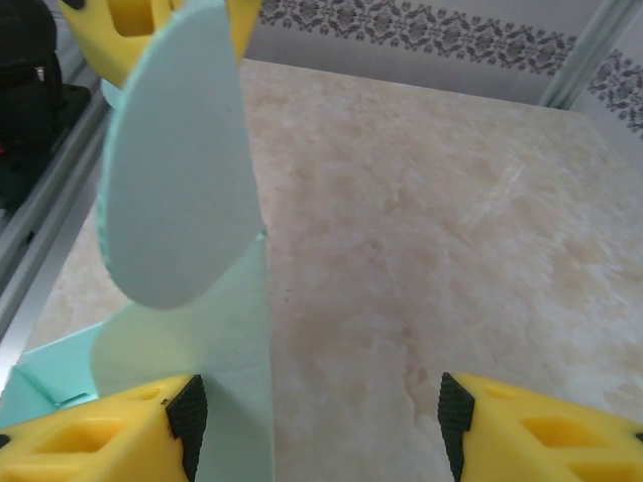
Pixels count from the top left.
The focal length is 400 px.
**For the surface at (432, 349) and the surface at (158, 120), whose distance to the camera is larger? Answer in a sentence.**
The surface at (432, 349) is further.

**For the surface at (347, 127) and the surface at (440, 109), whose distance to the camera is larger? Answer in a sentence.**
The surface at (440, 109) is further.

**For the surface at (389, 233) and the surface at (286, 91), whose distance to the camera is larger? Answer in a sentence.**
The surface at (286, 91) is further.

